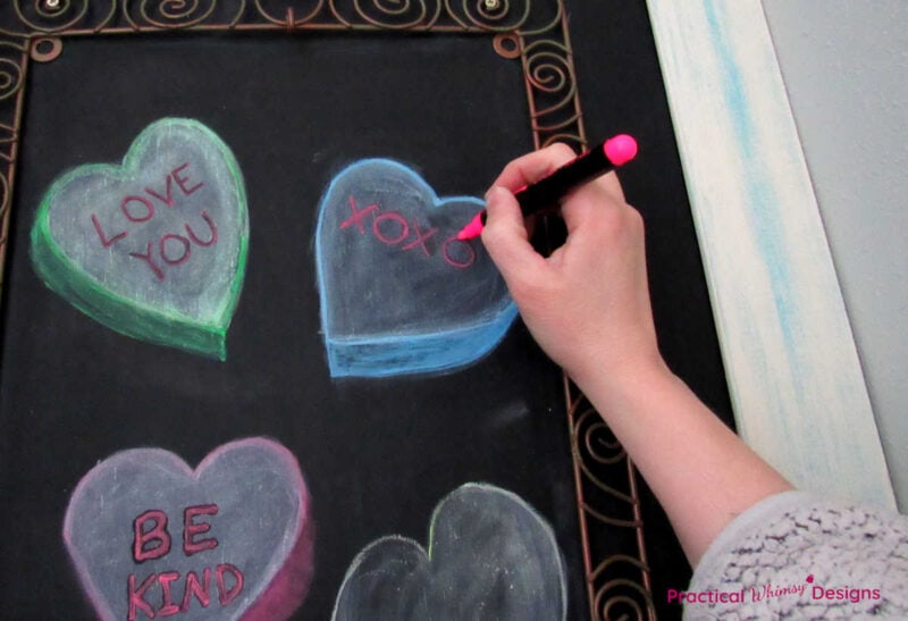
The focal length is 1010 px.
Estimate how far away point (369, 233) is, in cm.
72.1
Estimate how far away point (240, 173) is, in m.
0.723
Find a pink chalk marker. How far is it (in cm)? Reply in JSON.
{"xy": [564, 179], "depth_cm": 65.3}
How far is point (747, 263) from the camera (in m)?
0.733
